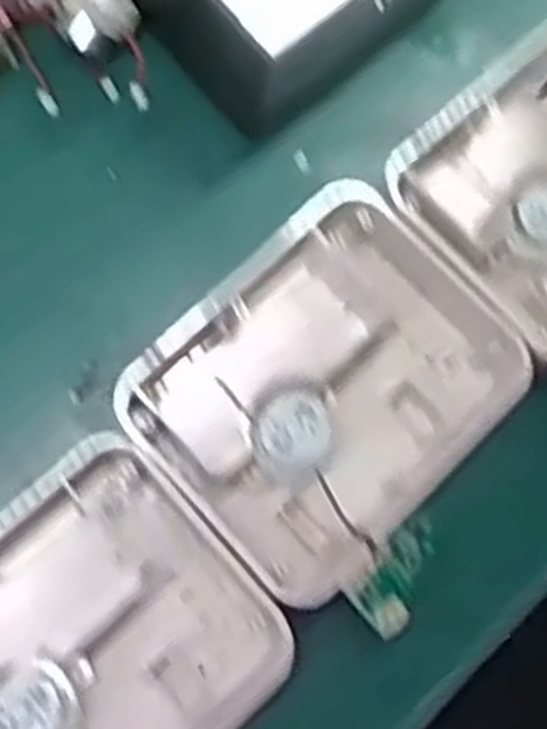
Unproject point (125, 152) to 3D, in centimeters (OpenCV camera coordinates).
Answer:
(-6.3, -9.0, 44.5)

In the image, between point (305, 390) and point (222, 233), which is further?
point (222, 233)

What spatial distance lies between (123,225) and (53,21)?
3.58 inches

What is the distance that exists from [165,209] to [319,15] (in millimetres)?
119

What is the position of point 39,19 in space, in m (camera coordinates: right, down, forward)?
(-0.097, -0.142, 0.424)

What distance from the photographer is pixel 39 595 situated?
0.403m

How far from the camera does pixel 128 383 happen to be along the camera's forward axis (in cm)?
37.7

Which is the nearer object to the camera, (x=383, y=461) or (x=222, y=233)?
(x=383, y=461)

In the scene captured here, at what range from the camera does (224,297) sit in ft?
1.285

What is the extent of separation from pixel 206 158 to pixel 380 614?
0.199 m

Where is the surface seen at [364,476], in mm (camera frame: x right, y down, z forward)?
(33, 40, 413)

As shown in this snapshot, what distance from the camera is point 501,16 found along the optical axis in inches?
18.15

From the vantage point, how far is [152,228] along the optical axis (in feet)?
1.498

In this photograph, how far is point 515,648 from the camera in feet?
1.690

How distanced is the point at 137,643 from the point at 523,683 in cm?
19.7

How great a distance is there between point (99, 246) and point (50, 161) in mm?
42

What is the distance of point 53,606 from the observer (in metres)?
0.400

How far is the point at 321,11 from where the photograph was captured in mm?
374

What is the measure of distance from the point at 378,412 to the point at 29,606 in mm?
147

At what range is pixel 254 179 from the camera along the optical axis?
0.459m

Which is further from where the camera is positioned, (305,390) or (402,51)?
(402,51)
